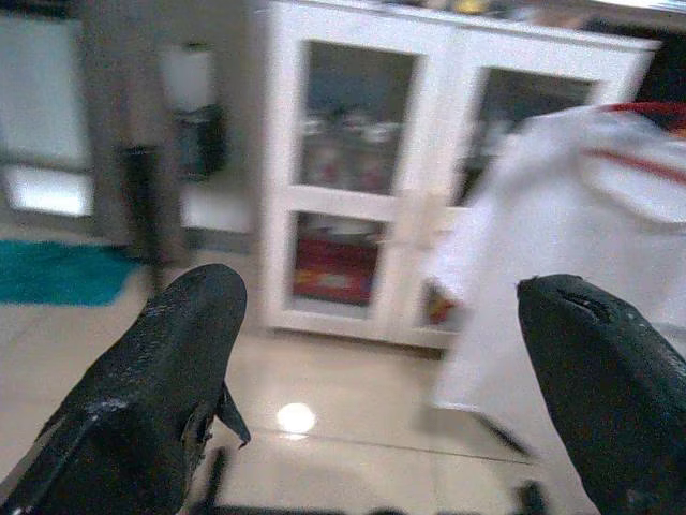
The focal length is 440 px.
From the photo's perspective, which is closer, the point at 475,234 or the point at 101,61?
the point at 475,234

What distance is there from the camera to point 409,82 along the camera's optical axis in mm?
898

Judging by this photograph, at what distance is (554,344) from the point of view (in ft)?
0.281

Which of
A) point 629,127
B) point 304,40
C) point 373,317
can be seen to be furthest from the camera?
point 373,317

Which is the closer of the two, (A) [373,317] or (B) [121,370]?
(B) [121,370]

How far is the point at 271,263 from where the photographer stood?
3.408 feet

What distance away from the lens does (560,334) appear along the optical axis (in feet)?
0.273

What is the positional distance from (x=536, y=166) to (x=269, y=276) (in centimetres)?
70.7

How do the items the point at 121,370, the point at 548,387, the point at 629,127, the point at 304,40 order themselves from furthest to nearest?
the point at 304,40 > the point at 629,127 > the point at 548,387 > the point at 121,370

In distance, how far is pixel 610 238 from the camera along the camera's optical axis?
1.513ft

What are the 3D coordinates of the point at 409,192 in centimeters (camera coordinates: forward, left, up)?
(94.2, -13.5, 14.1)

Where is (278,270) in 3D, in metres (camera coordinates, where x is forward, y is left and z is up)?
(1.050, 0.166, -0.031)

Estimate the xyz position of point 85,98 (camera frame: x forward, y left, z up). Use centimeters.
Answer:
(104.5, 63.4, 38.7)

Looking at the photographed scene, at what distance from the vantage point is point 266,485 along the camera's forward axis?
0.847 meters

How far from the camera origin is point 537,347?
9.3 cm

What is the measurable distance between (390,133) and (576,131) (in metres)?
0.533

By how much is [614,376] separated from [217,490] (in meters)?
0.902

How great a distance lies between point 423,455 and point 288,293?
0.497 meters

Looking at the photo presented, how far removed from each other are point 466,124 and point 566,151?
0.444 metres

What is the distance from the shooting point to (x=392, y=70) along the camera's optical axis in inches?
34.92

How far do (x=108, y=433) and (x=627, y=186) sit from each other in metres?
0.508

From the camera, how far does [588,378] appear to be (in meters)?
0.076

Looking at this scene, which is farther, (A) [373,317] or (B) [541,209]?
(A) [373,317]
